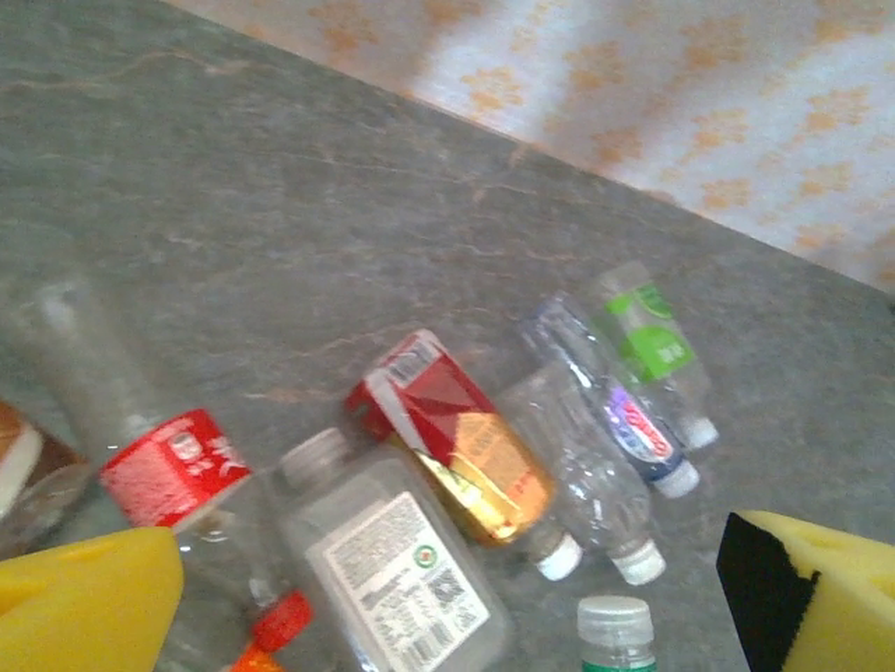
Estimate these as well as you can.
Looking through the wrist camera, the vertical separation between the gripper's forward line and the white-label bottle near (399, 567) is 17.5 centimetres down.
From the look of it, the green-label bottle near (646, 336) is 44.0 centimetres from the camera.
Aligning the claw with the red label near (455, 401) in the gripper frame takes 0.4 centimetres right and 11.2 centimetres down.
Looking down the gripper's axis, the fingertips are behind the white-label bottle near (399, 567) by 14.8 centimetres.
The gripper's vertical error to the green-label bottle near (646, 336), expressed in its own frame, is 11.9 centimetres down.
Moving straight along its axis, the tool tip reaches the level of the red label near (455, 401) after 22.0 centimetres.
